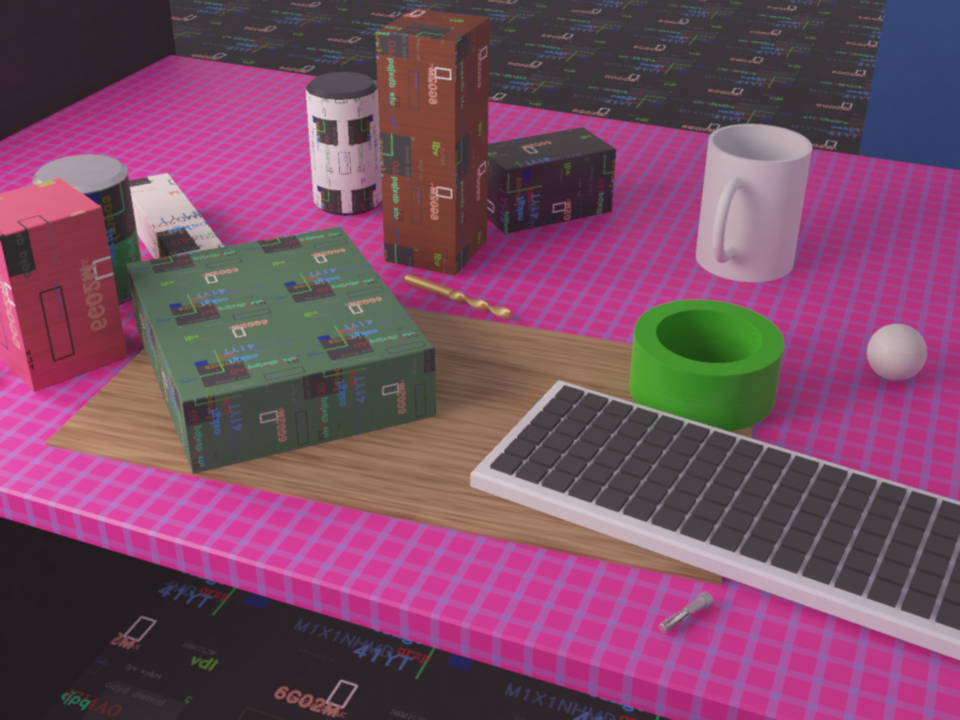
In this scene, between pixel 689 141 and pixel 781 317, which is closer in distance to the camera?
pixel 781 317

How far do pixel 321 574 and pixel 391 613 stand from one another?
0.051 m

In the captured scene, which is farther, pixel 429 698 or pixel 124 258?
pixel 429 698

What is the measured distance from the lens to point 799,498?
30.30 inches

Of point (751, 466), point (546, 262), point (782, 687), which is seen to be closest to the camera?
point (782, 687)

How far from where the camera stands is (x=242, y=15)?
170.68 inches

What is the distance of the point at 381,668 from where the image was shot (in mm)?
1685

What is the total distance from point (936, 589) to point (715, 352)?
280 mm

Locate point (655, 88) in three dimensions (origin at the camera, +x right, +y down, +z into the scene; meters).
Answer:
(0.536, -0.829, 3.712)

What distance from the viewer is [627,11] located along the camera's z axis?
4.411m

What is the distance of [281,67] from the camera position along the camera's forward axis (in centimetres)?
385.5

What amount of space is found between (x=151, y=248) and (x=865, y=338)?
0.615 metres

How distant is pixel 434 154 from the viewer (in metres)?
1.010

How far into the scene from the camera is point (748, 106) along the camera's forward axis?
3.584 meters

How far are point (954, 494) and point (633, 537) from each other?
22.7 centimetres

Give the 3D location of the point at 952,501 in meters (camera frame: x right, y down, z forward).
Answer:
(0.300, 0.090, 0.773)

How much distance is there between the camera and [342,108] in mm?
1104
